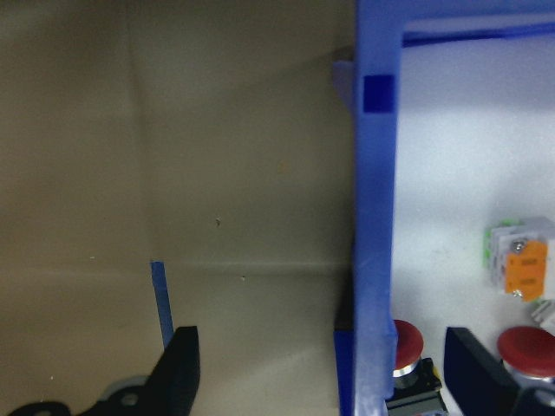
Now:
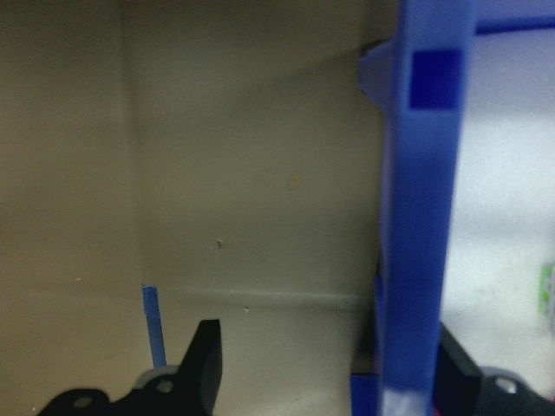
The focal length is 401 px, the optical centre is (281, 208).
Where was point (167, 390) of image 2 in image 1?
on the gripper
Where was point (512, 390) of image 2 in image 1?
on the gripper
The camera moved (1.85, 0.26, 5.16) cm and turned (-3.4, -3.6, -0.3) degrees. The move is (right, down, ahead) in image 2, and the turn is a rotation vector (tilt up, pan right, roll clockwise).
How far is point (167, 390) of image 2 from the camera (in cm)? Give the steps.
Same point in image 1: it moves with the camera, so can't triangulate
Estimated depth: about 10.4 cm
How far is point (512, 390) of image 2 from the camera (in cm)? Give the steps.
Same point in image 1: it moves with the camera, so can't triangulate
Estimated depth: about 10.0 cm
